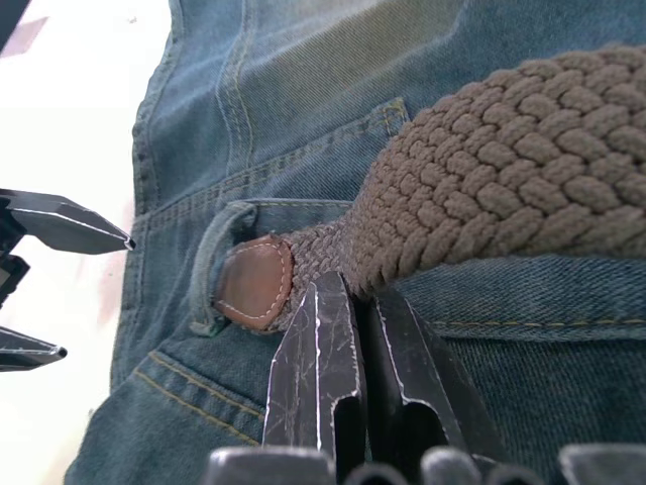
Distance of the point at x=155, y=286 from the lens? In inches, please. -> The point at x=155, y=286 sits about 7.9 in away.
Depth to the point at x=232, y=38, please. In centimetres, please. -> That's 23.9 cm.
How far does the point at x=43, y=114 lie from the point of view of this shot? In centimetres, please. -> I'd say 36.9 cm.
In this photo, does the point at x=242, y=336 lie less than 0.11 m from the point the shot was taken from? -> no
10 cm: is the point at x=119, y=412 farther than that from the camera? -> yes
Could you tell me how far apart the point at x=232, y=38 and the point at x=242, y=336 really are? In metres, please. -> Estimated: 0.182 m.
